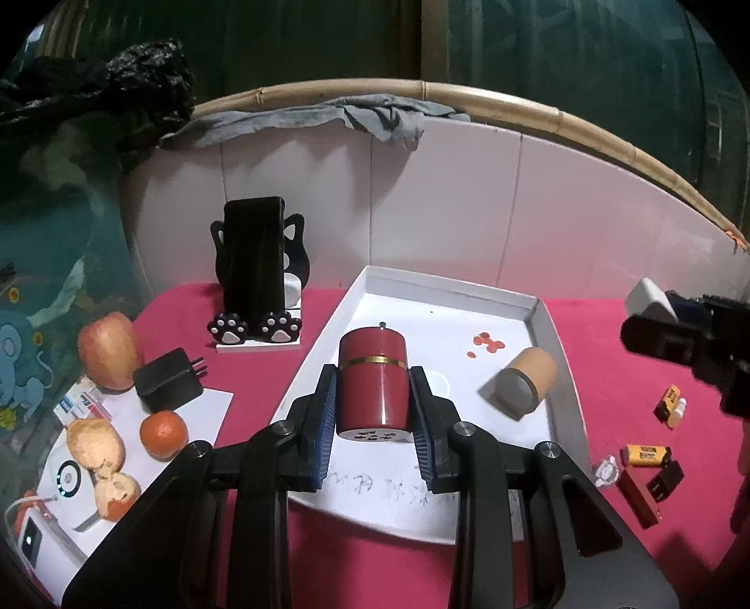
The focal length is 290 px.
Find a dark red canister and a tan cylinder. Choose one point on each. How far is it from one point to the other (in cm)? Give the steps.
Dark red canister: pixel (373, 375), depth ≈ 10.1 cm
Tan cylinder: pixel (524, 381), depth ≈ 22.5 cm
Gap in the image plane ≈ 14.2 cm
Depth gap = 22.5 - 10.1 = 12.4 cm
Total distance = √(gap in the image plane² + depth gap²) = √(14.2² + 12.4²) = 18.9 cm
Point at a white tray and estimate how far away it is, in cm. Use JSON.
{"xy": [373, 485], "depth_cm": 19.0}
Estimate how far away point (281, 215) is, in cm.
30.6
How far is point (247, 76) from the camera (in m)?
0.39
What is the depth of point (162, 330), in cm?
31.4
